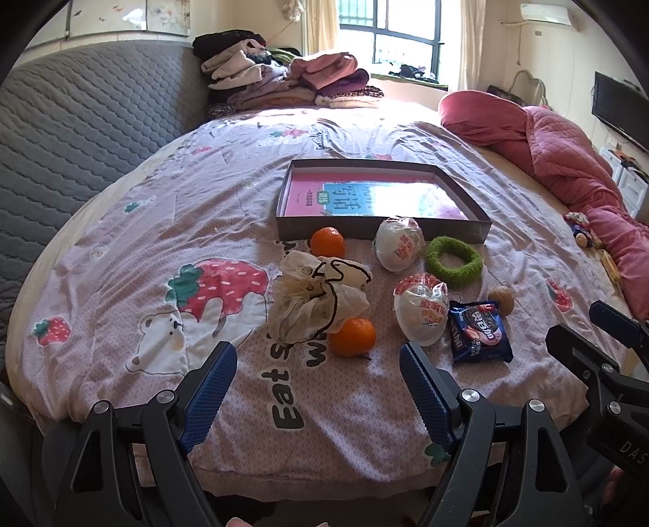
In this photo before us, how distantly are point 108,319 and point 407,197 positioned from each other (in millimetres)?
469

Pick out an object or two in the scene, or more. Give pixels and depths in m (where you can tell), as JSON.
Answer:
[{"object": "walnut", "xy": [502, 300], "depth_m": 0.214}, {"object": "blue cookie packet", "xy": [479, 333], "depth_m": 0.188}, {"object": "green fuzzy ring", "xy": [454, 256]}, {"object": "crumpled drawstring bag", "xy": [321, 300], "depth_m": 0.186}, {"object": "grey quilted headboard", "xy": [81, 122]}, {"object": "shallow grey box", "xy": [338, 227]}]

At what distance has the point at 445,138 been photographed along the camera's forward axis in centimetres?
67.4

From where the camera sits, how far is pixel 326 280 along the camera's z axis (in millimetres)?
195

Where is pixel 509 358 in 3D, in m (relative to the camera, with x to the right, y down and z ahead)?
(0.179, 0.077, 0.179)

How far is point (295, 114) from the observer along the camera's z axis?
2.783ft

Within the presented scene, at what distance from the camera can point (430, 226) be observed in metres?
0.295

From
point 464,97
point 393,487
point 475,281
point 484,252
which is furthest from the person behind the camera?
point 464,97

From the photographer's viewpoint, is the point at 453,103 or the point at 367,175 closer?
the point at 367,175

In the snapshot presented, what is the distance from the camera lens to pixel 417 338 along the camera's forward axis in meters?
0.186

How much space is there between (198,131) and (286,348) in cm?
95.2

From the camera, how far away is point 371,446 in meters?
0.152

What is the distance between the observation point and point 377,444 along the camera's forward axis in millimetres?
152

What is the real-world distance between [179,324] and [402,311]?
0.210 metres

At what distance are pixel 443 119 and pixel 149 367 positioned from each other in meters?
1.190

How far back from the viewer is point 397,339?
211 mm

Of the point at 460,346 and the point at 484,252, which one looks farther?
the point at 484,252

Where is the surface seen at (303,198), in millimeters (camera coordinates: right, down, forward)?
(-28, -127, 386)
